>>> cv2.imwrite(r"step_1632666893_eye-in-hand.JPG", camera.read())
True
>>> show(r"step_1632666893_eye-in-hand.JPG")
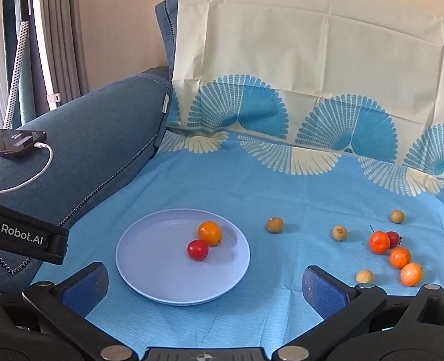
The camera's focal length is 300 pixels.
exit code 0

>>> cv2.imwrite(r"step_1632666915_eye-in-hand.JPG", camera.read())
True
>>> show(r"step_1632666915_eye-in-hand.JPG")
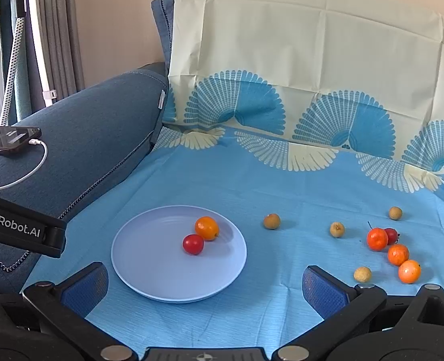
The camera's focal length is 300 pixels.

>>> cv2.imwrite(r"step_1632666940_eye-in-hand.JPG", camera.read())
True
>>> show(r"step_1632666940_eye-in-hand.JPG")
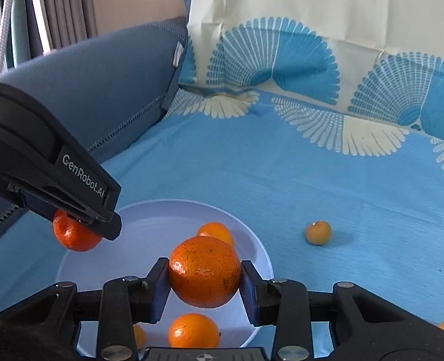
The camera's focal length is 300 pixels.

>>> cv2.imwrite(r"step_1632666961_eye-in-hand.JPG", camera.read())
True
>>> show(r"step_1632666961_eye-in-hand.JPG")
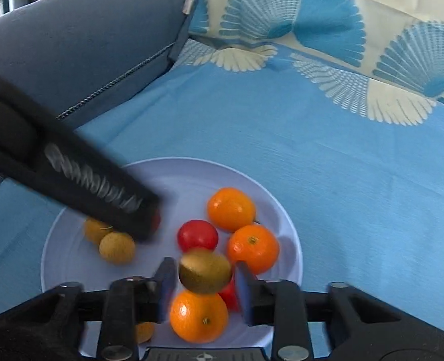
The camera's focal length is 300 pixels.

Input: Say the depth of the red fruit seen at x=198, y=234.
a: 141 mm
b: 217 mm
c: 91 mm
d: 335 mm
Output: b: 217 mm
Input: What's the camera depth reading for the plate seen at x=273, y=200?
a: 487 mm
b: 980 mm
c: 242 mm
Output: c: 242 mm
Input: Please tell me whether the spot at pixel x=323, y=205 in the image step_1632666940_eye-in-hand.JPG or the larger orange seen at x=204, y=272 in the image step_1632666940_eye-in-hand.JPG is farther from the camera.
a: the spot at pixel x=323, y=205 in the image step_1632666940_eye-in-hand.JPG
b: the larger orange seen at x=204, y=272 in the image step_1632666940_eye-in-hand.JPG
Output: a: the spot at pixel x=323, y=205 in the image step_1632666940_eye-in-hand.JPG
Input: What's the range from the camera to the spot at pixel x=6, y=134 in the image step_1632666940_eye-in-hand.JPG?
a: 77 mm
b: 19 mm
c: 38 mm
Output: a: 77 mm
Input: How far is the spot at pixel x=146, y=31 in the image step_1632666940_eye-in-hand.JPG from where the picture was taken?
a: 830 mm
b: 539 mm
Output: b: 539 mm
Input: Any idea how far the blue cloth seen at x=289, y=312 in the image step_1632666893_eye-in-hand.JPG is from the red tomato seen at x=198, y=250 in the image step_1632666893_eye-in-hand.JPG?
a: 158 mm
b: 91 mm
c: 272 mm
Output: a: 158 mm
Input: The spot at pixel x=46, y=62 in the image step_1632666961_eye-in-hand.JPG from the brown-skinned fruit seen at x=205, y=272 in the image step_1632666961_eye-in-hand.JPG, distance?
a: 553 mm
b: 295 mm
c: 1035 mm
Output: b: 295 mm
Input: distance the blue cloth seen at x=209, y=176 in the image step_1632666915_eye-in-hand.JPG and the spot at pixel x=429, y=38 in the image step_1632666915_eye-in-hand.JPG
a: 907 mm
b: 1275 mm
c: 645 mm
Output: c: 645 mm
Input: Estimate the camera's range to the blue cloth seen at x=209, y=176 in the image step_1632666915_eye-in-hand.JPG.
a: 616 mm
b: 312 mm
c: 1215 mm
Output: a: 616 mm
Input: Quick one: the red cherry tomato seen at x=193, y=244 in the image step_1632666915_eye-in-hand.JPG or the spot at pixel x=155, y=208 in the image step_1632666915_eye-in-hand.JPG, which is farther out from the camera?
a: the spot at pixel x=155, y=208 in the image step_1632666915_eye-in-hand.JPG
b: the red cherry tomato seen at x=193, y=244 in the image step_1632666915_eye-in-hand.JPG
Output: a: the spot at pixel x=155, y=208 in the image step_1632666915_eye-in-hand.JPG
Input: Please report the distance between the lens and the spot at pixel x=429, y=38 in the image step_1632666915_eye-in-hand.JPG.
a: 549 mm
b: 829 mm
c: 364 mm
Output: a: 549 mm
